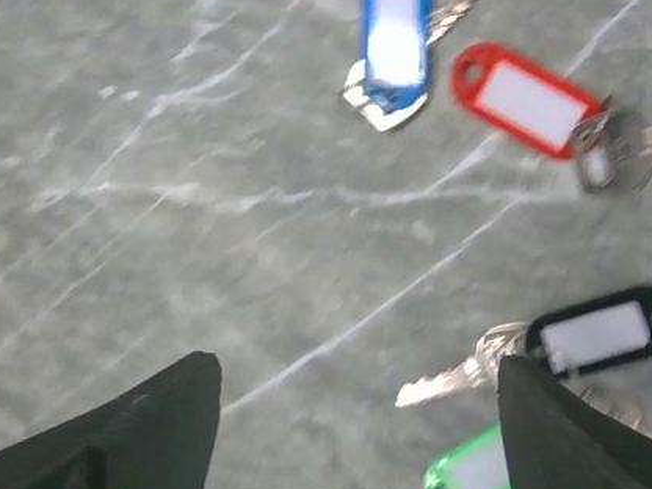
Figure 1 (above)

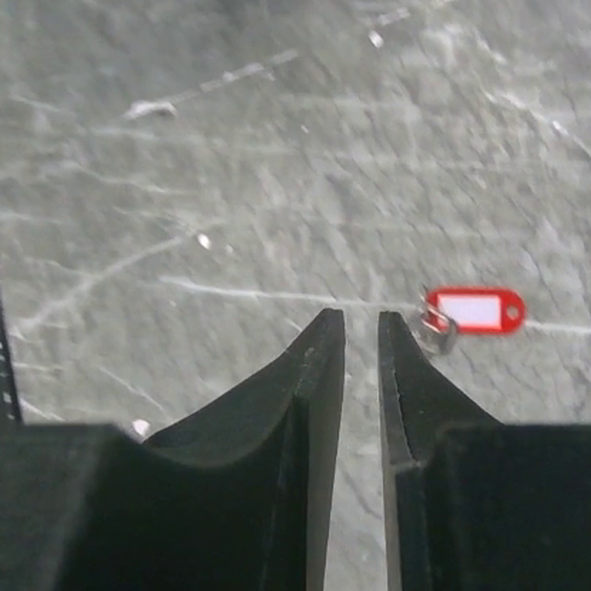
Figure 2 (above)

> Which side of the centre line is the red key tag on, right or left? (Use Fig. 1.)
right
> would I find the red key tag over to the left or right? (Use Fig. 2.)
right
